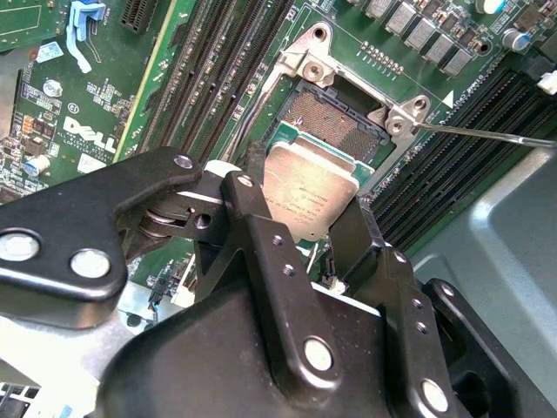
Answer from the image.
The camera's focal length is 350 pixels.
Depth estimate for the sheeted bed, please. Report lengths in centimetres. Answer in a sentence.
There isn't a sheeted bed in this view.
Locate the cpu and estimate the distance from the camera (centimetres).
column 314, row 182, 14.3 cm
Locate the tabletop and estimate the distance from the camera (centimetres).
I don't see the tabletop anywhere in the frame.
